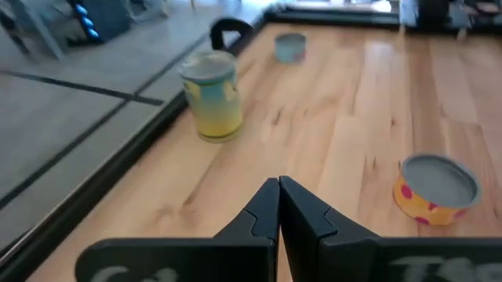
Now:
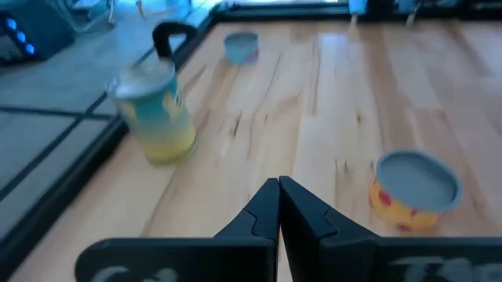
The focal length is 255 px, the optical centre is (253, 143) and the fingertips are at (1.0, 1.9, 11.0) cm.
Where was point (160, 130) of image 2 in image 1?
[216, 110]
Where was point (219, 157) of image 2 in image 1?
[260, 142]
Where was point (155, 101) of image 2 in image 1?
[216, 85]
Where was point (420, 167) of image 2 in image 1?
[443, 169]
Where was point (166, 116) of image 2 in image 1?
[223, 99]
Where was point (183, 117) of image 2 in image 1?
[236, 102]
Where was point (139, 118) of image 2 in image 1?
[201, 97]
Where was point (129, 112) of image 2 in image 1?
[193, 91]
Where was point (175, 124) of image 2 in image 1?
[228, 107]
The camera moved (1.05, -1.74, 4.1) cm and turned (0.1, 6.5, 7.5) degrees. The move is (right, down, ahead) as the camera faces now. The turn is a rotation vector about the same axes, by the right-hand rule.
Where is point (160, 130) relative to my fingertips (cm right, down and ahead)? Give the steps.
Same point in image 1: (216, 110)
Lens distortion: small
Without the rotation = (216, 110) rotated by (-0.1, -6.5, -7.5) degrees = (182, 117)
Shift in x = 182 - 160 = 22 px
Pixels from centre = 182 - 253 = -71 px
Depth = (focal length × move right - pixels from centre × move ahead) / shift = (255 × 1.05 - (-71) × 4.1) / 22 = (267.75 - (-291.1)) / 22 = 558.85 / 22 = 25.4 cm
Right of the camera = (x - centre x) × depth / focal length = (160 - 253) × 25.4 / 255 = -9.3 cm
Down from the camera = (y - centre y) × depth / focal length = (130 - 143) × 25.4 / 255 = -1.3 cm
From the fingertips = (right, down, depth) - fingertips = (-9.3, -1.3, 25.4) - (1.0, 1.9, 11.0) = (-10.3, -3.2, 14.4) cm
Between the fingers? no
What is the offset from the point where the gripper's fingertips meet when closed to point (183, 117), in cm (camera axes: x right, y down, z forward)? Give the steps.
Same point in image 1: (236, 102)
Lens distortion: small
Without the rotation = (236, 102) rotated by (-0.1, -6.5, -7.5) degrees = (201, 106)
Shift in x = 201 - 183 = 18 px
Pixels from centre = 201 - 253 = -52 px
Depth = (focal length × move right - pixels from centre × move ahead) / shift = (255 × 1.05 - (-52) × 4.1) / 18 = (267.75 - (-213.2)) / 18 = 480.95 / 18 = 26.7 cm
Right of the camera = (x - centre x) × depth / focal length = (183 - 253) × 26.7 / 255 = -7.3 cm
Down from the camera = (y - centre y) × depth / focal length = (117 - 143) × 26.7 / 255 = -2.7 cm
From the fingertips = (right, down, depth) - fingertips = (-7.3, -2.7, 26.7) - (1.0, 1.9, 11.0) = (-8.3, -4.6, 15.7) cm
Between the fingers? no
